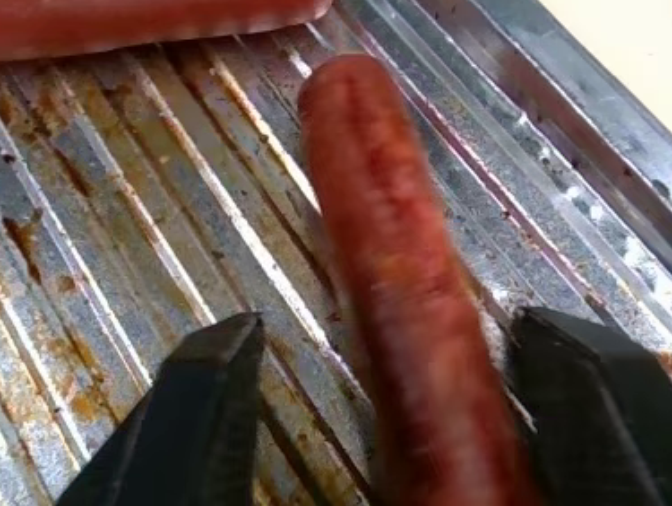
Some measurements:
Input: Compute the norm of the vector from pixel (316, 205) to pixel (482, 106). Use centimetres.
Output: Approximately 3.6 cm.
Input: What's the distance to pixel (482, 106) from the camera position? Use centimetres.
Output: Pixel (482, 106) sits about 12.7 cm away.
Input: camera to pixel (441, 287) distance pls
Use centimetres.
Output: Looks like 9.9 cm.
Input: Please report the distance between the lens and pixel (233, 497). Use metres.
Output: Around 0.088 m.
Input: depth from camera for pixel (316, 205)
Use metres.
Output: It's roughly 0.120 m from the lens.
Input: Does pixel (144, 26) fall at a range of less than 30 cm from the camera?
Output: Yes
